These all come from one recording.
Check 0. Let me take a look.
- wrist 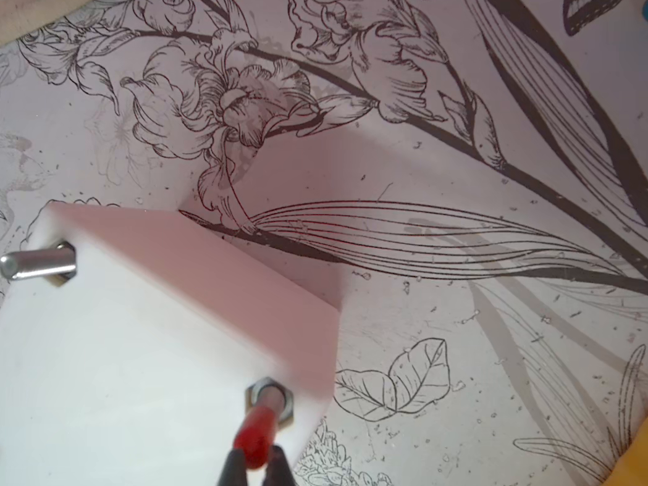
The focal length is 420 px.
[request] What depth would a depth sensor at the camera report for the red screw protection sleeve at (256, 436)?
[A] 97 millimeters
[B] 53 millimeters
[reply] A
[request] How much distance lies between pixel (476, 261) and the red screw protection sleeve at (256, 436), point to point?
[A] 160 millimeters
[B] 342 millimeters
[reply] A
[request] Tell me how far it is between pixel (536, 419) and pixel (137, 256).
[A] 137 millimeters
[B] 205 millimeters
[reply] B
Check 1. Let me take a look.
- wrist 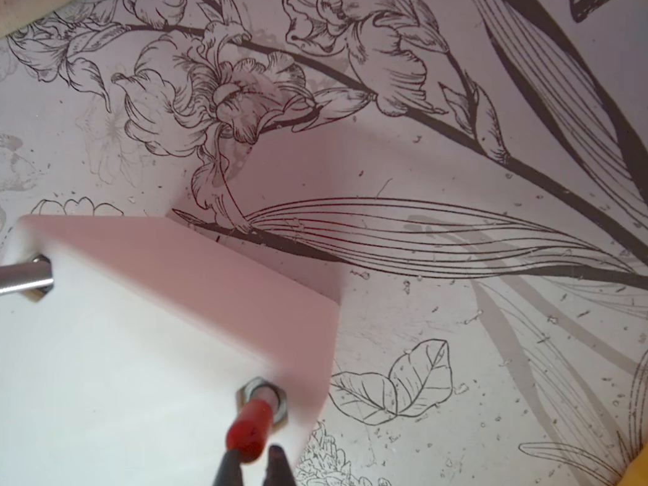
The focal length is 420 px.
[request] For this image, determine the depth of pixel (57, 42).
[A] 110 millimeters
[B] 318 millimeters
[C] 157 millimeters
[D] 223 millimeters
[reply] D
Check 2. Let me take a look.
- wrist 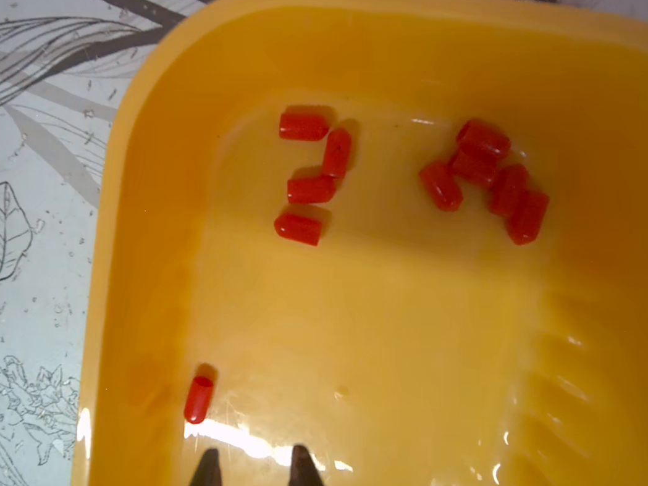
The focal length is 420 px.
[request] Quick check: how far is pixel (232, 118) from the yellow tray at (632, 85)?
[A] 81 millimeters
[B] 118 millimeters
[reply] B
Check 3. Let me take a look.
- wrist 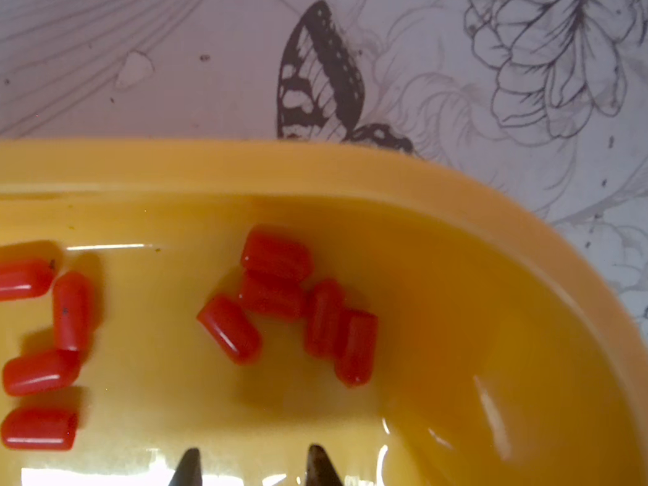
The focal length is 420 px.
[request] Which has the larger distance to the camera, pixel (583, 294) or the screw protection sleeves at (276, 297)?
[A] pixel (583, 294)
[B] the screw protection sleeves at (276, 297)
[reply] B
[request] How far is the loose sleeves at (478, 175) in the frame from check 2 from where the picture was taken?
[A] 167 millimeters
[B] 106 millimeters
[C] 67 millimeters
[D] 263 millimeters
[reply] A
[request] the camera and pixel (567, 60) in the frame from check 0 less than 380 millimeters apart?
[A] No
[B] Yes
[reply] B
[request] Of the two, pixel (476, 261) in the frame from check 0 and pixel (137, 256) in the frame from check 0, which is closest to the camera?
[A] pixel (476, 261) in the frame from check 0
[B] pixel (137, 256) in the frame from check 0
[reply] B
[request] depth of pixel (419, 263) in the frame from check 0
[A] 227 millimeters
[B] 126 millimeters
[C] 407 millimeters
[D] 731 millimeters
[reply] A
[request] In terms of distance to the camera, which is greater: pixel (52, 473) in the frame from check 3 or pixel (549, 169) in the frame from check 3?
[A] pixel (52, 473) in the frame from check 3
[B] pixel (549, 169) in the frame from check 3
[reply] B
